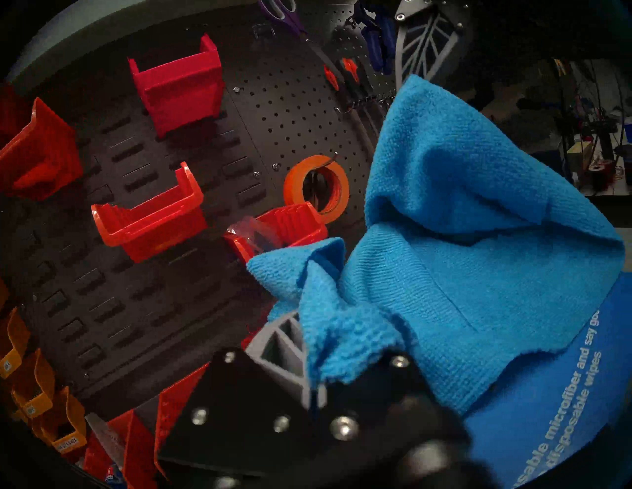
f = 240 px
Can you tell how far the surface at (x=451, y=27) is from the camera?
12.8 cm

Looking at this photo, what's the depth of the surface at (x=412, y=208)?
15.4 cm

Please tell me the depth of the surface at (x=401, y=148) as seen from the camera.
14.9 cm

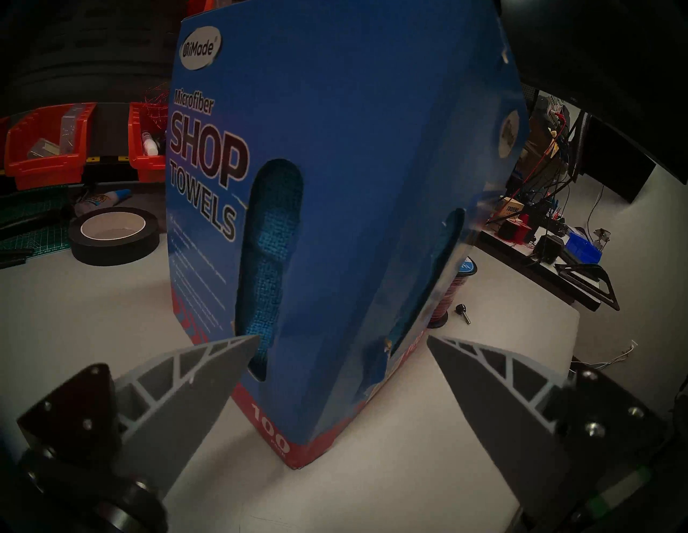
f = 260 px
Can you tell how far the surface at (x=302, y=90) is from the camera?
7.2 cm

Looking at this photo, what's the depth of the surface at (x=231, y=147)?
10.1 cm

Please tell me the depth of the surface at (x=262, y=110) as seen from the camera.
8.5 cm

